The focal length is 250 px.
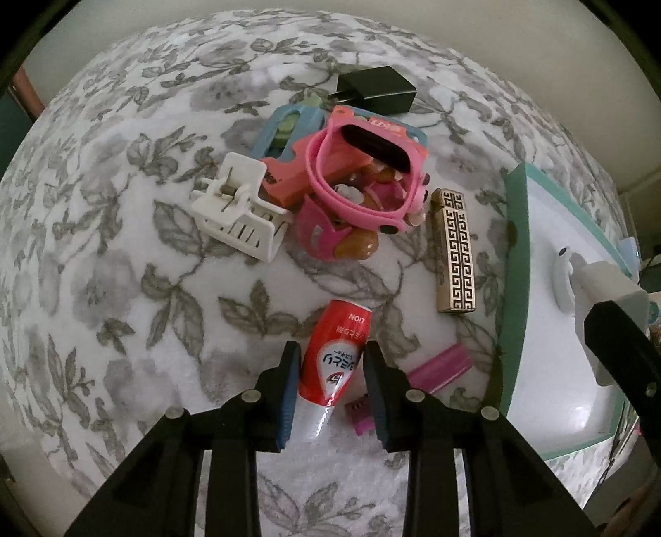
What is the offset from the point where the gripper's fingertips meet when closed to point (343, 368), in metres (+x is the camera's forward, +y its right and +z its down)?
(-0.016, 0.007, 0.005)

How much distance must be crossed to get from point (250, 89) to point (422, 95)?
0.16 meters

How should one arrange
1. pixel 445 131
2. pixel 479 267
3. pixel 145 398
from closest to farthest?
pixel 145 398 < pixel 479 267 < pixel 445 131

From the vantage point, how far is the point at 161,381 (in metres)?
0.12

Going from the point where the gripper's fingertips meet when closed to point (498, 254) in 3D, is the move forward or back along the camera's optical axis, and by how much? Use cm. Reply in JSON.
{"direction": "forward", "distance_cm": 3.1}

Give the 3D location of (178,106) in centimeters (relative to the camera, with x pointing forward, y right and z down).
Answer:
(15.3, -13.3, -15.6)

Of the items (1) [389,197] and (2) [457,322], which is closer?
(1) [389,197]

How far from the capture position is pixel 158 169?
0.15 metres

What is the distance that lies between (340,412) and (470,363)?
8.5 centimetres

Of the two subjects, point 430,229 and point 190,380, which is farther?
point 430,229

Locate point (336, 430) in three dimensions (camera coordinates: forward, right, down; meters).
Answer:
(0.127, 0.004, 0.083)

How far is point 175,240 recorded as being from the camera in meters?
0.14

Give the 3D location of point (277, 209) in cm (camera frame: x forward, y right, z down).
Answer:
(11.5, -2.4, -3.5)

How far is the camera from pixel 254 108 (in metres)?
0.16

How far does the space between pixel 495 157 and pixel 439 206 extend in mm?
114

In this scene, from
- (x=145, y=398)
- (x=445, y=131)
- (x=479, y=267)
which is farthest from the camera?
(x=445, y=131)

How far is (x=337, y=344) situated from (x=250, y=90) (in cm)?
21.6

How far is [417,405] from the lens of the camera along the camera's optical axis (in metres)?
0.07

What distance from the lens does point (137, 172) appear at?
14.3 centimetres

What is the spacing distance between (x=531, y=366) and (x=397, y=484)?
0.13m

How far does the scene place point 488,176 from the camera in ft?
0.58

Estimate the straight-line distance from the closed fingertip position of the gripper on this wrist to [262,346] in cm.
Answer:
3.6

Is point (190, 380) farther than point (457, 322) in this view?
No

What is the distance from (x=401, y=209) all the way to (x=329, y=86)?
16.9 cm

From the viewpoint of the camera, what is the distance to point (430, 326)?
5.71 inches

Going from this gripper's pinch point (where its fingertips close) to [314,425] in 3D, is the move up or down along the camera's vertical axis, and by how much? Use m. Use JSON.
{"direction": "down", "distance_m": 0.037}

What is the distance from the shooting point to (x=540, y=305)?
0.15 meters
